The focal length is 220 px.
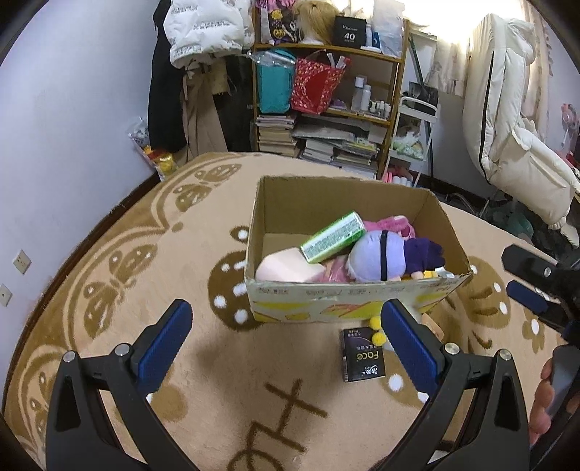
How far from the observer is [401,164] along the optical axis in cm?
115.2

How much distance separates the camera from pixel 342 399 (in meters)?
0.196

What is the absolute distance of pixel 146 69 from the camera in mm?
754

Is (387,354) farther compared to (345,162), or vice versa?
(345,162)

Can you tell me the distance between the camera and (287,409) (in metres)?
0.188

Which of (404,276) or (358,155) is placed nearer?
(404,276)

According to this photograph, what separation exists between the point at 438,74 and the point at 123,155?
1674 mm

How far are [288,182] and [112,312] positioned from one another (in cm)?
31.7

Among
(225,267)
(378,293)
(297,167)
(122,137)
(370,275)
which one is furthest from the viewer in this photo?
(122,137)

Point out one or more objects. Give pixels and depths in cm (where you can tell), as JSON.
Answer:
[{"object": "green tissue pack", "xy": [332, 237], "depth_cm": 24.3}, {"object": "purple-haired doll", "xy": [381, 255], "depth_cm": 20.9}, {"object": "pale pink cushion", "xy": [286, 268], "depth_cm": 23.1}, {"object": "cardboard box", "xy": [347, 300], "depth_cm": 20.3}, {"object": "cluttered wooden shelf", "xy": [326, 90], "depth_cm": 80.7}, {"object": "white padded chair", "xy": [508, 144]}]

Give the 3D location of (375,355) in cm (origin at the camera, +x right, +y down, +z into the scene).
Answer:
(9.9, 13.4, 21.2)

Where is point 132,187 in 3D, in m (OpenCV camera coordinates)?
(-0.871, -0.275, 1.018)

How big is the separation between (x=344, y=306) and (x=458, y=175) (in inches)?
58.01

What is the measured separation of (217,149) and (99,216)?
0.745 m

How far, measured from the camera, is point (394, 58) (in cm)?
64.3

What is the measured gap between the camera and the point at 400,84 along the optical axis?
2.367 ft

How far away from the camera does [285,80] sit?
32.02 inches

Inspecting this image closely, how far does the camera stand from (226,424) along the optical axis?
6.69 inches
